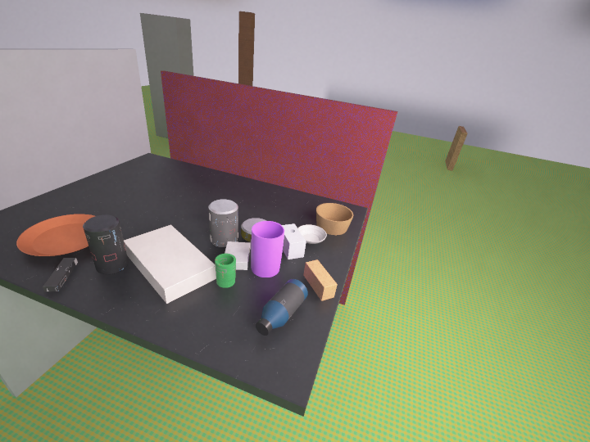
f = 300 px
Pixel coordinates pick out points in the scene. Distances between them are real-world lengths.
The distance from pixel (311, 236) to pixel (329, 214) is 0.136 m.
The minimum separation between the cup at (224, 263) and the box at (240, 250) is 0.020 m.
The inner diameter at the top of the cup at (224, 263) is 0.035 m.
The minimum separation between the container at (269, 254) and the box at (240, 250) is 0.008 m.
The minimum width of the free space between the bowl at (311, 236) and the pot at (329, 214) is 0.016 m.
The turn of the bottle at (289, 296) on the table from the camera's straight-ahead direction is 27°.
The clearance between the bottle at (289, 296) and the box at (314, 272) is 0.036 m.
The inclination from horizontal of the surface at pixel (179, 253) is 0°.
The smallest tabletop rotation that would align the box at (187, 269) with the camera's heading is 49°.
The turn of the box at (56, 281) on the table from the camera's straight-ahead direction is 13°.
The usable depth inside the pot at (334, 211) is 0.048 m.
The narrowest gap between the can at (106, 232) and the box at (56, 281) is 0.045 m.
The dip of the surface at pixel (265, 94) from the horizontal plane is 89°.
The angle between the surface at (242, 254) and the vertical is 90°.
